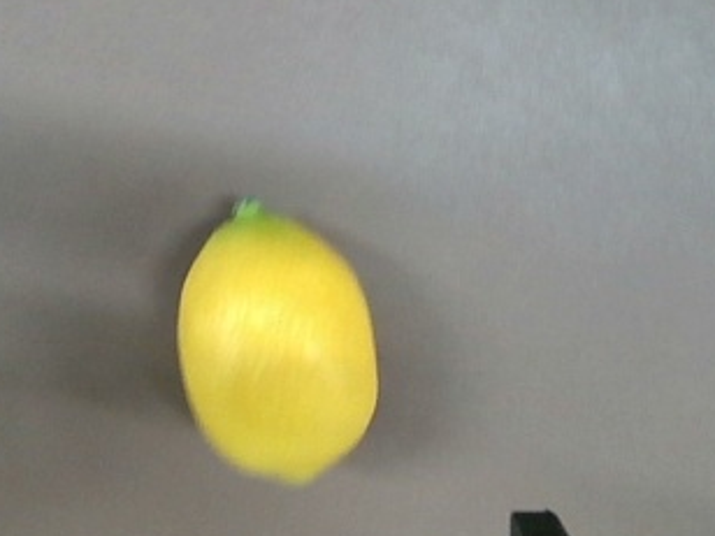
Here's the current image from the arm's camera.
depth of the surface at column 521, row 200	0.30 m
camera range to the surface at column 367, row 63	0.29 m
depth reading for the surface at column 272, row 455	0.28 m
distance camera to the surface at column 175, row 530	0.32 m
